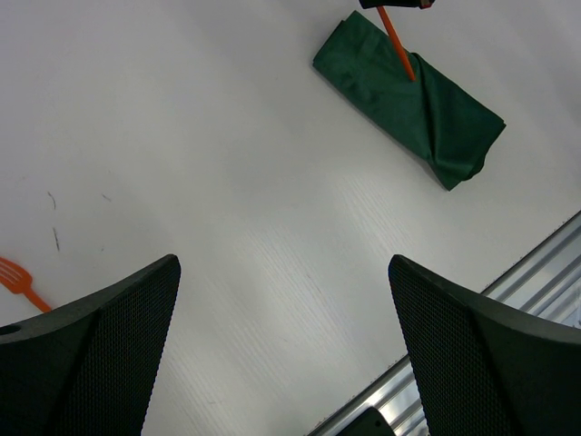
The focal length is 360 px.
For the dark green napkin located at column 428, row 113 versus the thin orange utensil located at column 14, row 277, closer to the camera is the thin orange utensil.
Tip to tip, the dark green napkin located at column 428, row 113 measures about 23.5 cm.
